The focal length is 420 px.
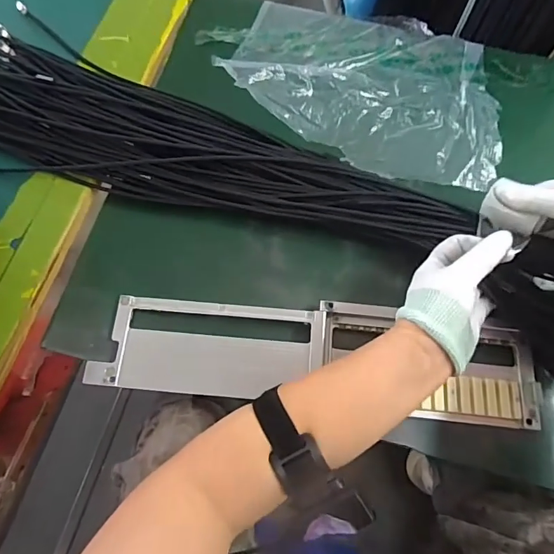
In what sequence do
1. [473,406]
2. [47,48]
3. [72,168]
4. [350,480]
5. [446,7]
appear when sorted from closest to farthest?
[473,406]
[72,168]
[47,48]
[446,7]
[350,480]

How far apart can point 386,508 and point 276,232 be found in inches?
35.56

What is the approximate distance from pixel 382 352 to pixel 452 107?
0.339 meters

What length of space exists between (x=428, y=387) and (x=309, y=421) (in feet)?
0.313

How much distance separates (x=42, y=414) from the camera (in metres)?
0.681

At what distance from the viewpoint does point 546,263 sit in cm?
40.3

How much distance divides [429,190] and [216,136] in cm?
24.3

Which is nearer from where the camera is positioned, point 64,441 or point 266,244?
point 266,244

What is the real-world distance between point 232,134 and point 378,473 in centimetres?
93.2

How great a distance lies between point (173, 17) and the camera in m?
0.529

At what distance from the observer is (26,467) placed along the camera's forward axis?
65.5cm

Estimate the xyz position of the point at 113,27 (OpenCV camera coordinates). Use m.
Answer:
(-0.201, -0.305, 0.516)

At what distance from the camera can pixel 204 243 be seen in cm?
44.1

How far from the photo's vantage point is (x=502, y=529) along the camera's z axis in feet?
1.317

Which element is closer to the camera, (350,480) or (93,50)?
(93,50)

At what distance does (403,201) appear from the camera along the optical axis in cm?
42.8

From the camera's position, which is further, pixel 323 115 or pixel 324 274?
pixel 323 115

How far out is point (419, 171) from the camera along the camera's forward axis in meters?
0.482

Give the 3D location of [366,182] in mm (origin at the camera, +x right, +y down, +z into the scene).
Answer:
(93, -98, 445)

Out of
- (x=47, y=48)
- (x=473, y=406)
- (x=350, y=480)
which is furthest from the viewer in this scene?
(x=350, y=480)

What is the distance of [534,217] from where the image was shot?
0.382 metres

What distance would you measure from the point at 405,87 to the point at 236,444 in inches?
17.49

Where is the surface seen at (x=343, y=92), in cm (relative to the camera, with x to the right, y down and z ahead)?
(7.6, -21.4, 49.9)
